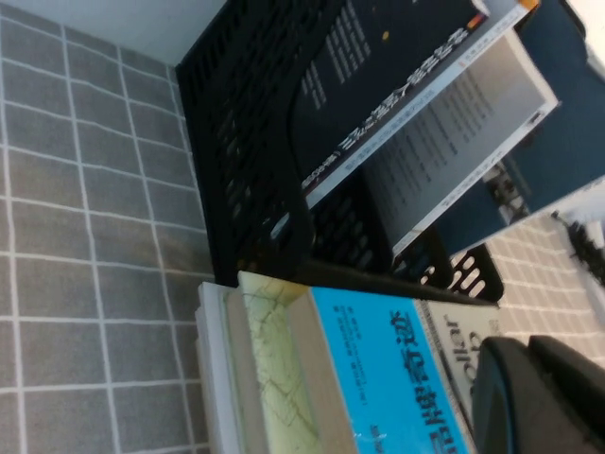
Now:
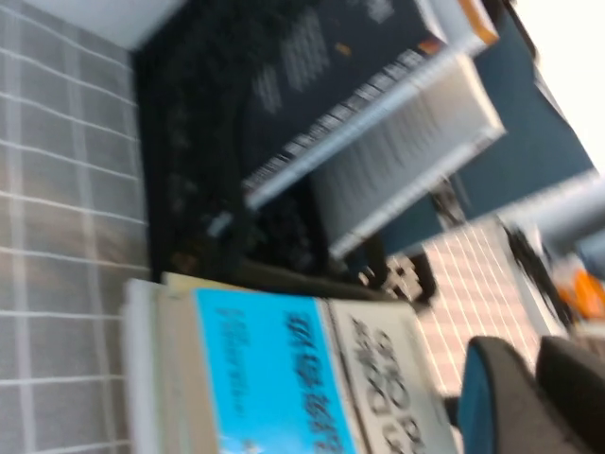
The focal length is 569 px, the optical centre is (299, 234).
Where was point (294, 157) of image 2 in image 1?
[344, 151]
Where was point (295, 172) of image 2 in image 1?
[346, 167]
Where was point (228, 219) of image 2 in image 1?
[286, 221]
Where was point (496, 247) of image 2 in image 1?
[555, 241]
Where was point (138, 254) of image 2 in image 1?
[202, 262]
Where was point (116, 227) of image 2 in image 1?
[179, 237]
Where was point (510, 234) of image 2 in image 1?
[568, 225]
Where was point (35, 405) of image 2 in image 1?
[119, 408]
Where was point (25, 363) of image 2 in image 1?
[106, 368]
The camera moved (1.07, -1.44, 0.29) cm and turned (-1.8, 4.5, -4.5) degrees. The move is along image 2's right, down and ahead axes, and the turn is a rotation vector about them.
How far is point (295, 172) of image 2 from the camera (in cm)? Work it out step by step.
In image 1: (346, 167)
Lens distortion: small
With the camera's turn undone = (346, 167) rotated by (1.8, -4.5, 4.5) degrees = (307, 151)
Disparity in y = 151 - 172 = -21 px
Pixels from centre = 151 - 234 = -83 px
Depth = (focal length * move down - pixels from centre * move ahead) / disparity = (569 * (-1.44) - (-83) * 0.29) / (-21) = (-819.36 - (-24.07)) / (-21) = -795.29 / (-21) = 37.9 cm
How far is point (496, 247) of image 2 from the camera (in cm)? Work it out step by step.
In image 1: (555, 241)
Lens distortion: small
With the camera's turn undone = (555, 241) rotated by (1.8, -4.5, 4.5) degrees = (502, 241)
Disparity in x = 502 - 496 = 6 px, too small to triangulate
Estimated depth ~ 111.1 cm
